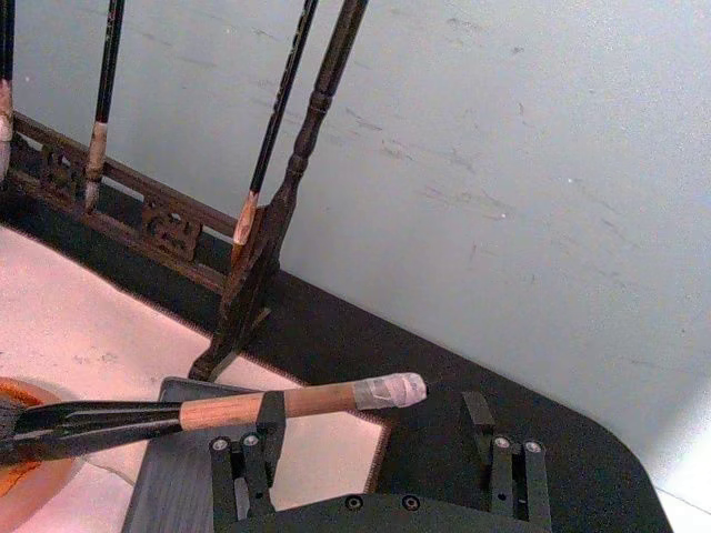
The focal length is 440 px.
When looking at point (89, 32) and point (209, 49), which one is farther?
point (89, 32)

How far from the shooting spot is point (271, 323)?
15.60 inches

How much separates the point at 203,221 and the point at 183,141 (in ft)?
0.69

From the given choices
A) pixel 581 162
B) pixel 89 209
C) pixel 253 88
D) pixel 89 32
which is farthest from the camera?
pixel 89 32

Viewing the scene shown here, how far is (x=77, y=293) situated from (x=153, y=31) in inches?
11.02

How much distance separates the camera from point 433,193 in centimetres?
41.9

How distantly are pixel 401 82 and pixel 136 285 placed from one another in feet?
0.95

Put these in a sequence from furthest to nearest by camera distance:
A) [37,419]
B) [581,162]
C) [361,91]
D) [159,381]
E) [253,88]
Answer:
[253,88] > [361,91] > [581,162] > [159,381] > [37,419]

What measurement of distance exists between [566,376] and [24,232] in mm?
526

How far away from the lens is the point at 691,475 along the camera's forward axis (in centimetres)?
44.8

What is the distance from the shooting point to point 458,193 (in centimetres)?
41.3

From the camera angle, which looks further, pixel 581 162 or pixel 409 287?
pixel 409 287

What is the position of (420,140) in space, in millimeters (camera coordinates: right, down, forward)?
(62, -117, 405)

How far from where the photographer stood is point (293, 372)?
13.86 inches

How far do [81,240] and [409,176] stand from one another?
11.99 inches

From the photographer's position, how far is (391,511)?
3.75 inches

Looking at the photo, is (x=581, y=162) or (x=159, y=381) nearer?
(x=159, y=381)

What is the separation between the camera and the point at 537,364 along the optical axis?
0.45m

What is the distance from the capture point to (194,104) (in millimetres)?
453

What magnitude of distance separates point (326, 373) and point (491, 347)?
0.19m

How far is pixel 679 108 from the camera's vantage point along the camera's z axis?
0.34 metres

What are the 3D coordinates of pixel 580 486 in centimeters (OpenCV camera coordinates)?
(18.8, 18.2, 35.9)

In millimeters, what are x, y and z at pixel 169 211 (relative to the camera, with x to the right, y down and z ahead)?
(-131, -40, 311)
